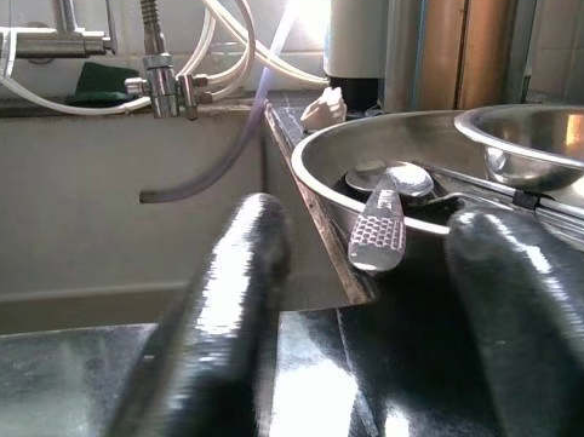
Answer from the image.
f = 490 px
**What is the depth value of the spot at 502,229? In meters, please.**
Roughly 0.083 meters

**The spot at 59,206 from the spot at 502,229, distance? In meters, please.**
Roughly 0.538 meters

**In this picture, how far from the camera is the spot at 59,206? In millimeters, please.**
Roughly 536 millimeters

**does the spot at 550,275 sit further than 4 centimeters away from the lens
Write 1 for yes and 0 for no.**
1

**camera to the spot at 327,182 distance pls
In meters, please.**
Roughly 0.227 meters

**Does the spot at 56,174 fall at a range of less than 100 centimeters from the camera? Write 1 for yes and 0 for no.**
1

